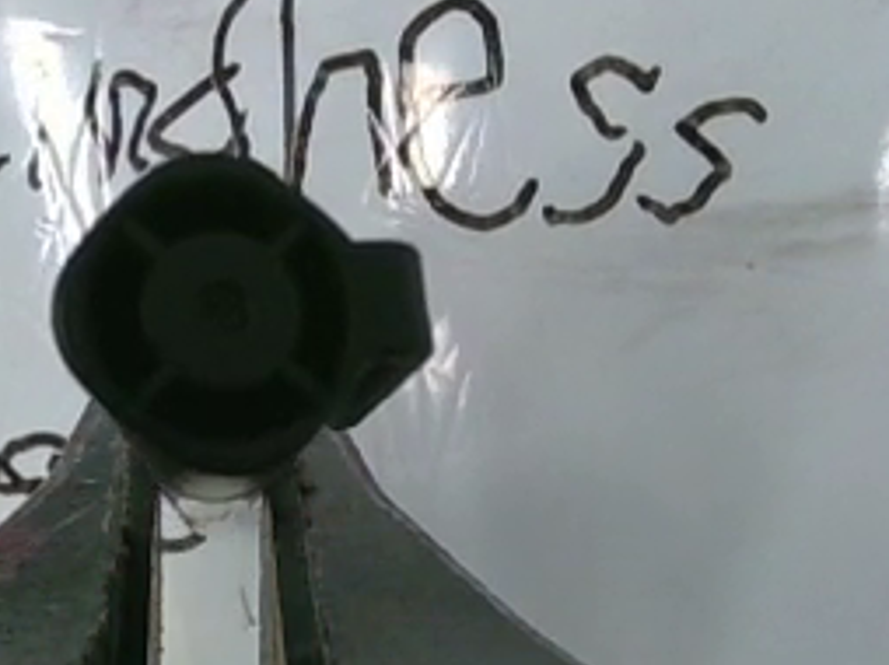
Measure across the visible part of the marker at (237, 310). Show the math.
True size ≈ 1.8 cm
Edge pixels: (121, 428), (331, 217)
Apparent size = √((331 - 121)² + (428 - 217)²) = 298 px
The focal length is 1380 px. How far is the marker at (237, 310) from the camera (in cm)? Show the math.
Depth = focal length × true size / apparent size = 1380 × 1.8 / 298 = 8.3 cm
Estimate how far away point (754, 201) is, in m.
0.178
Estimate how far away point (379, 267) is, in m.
0.087
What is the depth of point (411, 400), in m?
0.198
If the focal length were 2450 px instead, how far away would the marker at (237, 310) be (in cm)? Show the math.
Depth = focal length × true size / apparent size = 2450 × 1.8 / 298 = 14.8 cm
